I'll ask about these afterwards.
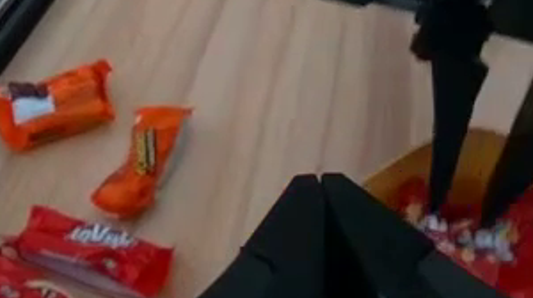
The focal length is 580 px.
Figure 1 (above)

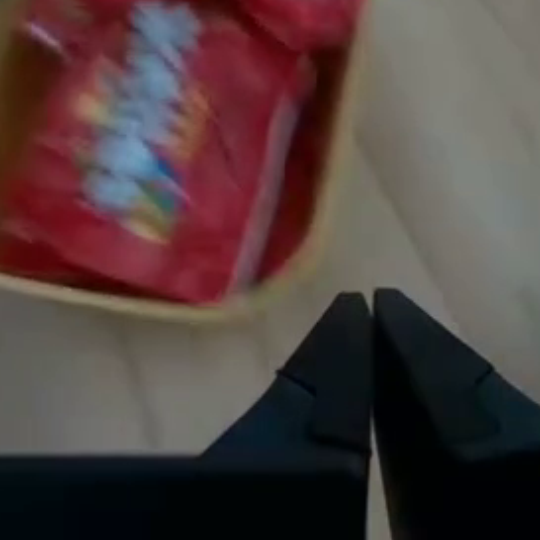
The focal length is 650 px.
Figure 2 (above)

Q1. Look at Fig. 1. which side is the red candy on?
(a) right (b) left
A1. b

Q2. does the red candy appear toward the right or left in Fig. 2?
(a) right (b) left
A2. b

